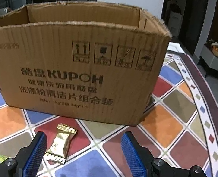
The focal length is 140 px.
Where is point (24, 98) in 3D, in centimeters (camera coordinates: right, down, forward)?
(-12.8, 1.5, 19.1)

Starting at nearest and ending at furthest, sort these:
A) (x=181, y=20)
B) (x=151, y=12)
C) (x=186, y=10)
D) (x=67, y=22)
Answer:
(x=67, y=22) < (x=151, y=12) < (x=186, y=10) < (x=181, y=20)

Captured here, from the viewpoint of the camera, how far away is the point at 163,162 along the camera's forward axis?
0.255ft

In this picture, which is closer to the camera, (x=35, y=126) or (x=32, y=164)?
(x=32, y=164)

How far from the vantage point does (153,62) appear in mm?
137

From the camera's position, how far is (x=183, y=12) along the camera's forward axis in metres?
2.651

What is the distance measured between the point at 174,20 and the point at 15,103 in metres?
3.508

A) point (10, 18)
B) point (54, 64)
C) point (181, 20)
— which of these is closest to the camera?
point (54, 64)

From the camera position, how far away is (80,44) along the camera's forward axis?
0.423 feet

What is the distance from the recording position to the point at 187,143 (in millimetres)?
205

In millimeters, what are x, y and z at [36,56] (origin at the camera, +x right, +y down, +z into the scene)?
(-78, -36, 139)

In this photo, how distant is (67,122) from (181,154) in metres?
0.189

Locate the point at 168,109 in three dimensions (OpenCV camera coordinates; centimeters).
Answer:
(11.5, 3.8, 25.8)

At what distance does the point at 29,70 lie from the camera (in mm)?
153

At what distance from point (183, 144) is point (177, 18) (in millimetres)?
3415

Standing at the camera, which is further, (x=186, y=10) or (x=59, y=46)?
(x=186, y=10)

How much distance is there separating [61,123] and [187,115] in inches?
9.22

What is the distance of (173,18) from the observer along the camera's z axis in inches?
110.22

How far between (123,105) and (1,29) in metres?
0.174

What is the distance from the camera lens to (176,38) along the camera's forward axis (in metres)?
2.969

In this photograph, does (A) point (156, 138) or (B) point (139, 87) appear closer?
(B) point (139, 87)

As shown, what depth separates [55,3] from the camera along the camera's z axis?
0.727 feet

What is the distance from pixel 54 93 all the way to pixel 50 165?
9.7 cm
